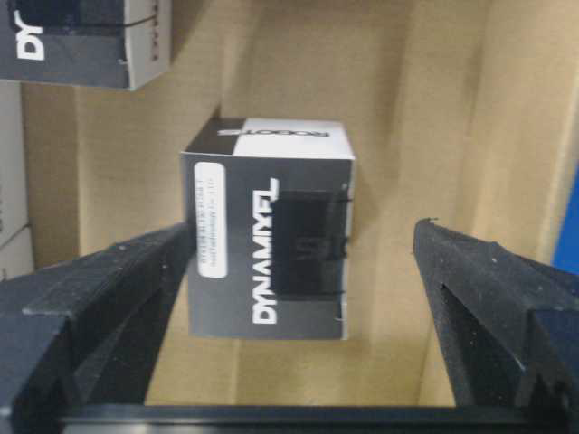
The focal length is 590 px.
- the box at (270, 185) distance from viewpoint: 16.7 cm
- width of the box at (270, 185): 4.4 cm
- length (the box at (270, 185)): 7.5 cm
